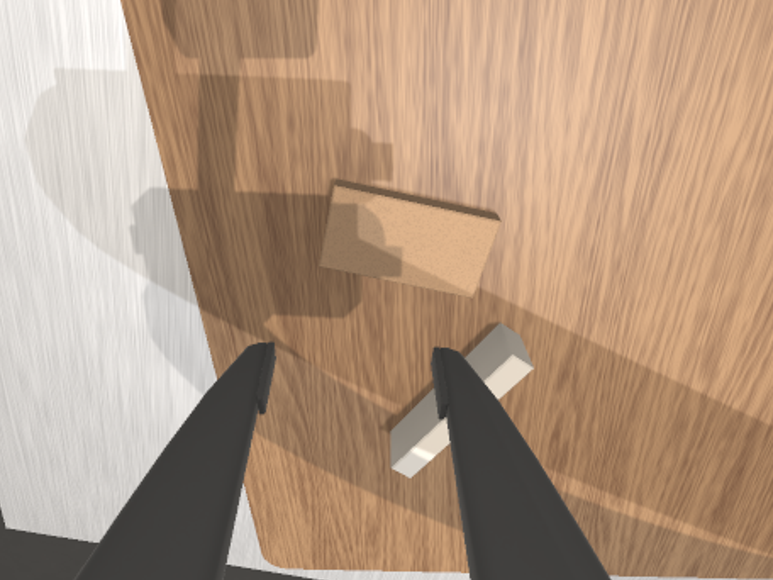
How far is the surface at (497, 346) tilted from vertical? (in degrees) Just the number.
0

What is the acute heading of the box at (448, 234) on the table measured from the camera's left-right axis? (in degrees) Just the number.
13

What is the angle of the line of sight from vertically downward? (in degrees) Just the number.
30

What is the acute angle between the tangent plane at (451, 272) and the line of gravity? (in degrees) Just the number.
90

